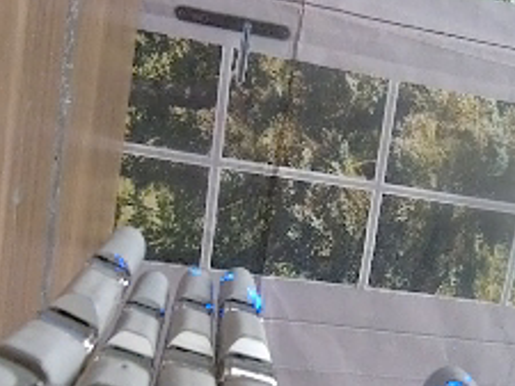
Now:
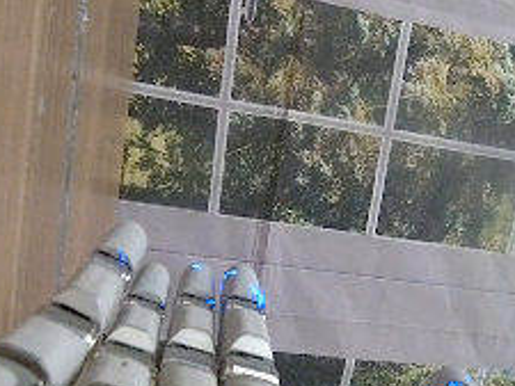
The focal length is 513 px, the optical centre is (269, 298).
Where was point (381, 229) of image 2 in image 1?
[373, 281]
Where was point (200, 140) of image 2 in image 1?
[191, 197]
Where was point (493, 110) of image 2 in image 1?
[482, 163]
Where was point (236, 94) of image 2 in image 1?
[227, 152]
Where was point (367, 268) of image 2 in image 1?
[360, 320]
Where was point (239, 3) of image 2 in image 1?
[229, 65]
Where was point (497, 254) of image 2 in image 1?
[492, 304]
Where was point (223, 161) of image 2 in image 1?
[214, 217]
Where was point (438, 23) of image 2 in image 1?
[425, 81]
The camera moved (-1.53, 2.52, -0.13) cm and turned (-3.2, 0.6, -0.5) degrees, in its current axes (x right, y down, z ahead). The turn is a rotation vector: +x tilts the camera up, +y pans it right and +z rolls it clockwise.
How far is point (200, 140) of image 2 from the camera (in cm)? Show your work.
Match in image 1: (191, 197)
Lens distortion: small, but non-square pixels can throw off triangulation
Estimated depth ~ 58.3 cm
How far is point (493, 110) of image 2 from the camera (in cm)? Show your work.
Match in image 1: (482, 163)
Lens distortion: small, but non-square pixels can throw off triangulation
Estimated depth ~ 62.8 cm
